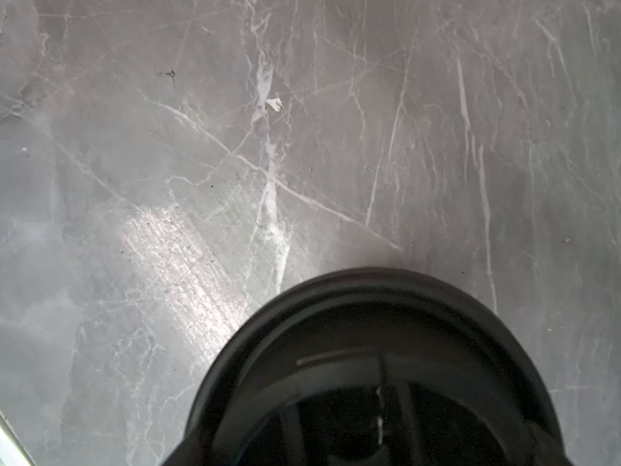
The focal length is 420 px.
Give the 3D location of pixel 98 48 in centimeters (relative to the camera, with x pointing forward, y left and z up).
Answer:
(22.1, 10.3, 8.6)

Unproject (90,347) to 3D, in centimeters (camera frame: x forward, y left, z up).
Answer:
(22.9, 10.6, -5.2)

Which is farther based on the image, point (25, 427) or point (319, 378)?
point (25, 427)

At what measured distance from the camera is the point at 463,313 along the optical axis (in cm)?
9.1

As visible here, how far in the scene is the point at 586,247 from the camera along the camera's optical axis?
0.188m

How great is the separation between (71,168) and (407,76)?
0.561 ft

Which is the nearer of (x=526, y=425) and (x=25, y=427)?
(x=526, y=425)

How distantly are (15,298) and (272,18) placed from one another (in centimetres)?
18.2

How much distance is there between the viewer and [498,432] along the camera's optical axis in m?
0.078

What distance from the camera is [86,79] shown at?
0.223 m

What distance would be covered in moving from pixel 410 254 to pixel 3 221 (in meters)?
0.202

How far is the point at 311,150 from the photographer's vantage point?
20.7 centimetres

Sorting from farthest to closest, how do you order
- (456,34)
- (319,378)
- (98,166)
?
1. (98,166)
2. (456,34)
3. (319,378)

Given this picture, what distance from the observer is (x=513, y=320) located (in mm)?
195

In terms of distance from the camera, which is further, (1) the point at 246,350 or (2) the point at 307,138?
(2) the point at 307,138

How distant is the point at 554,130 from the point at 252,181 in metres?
0.149

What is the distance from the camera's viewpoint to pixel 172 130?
21.7cm

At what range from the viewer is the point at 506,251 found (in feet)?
0.637

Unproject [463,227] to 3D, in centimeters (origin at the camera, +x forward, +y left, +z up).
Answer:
(19.7, -7.4, 0.3)

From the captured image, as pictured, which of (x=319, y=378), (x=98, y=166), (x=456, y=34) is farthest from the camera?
(x=98, y=166)

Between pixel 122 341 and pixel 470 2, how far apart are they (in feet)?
0.757

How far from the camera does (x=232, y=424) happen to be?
8.5 centimetres
